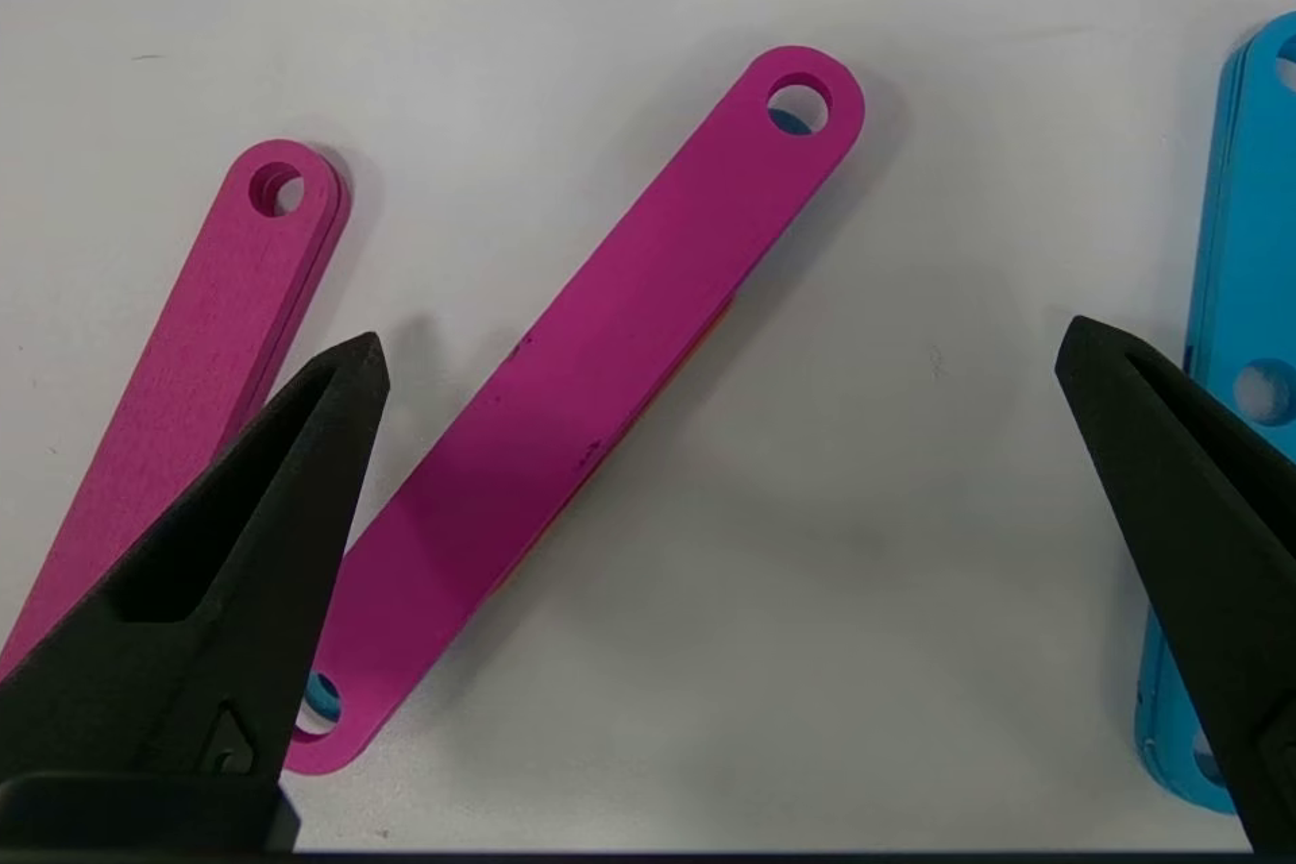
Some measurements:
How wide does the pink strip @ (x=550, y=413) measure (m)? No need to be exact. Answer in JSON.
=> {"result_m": 0.02}
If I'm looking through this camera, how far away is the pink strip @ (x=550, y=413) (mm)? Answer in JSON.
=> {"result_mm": 127}
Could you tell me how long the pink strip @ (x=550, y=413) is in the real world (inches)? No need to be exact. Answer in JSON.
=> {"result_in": 5}
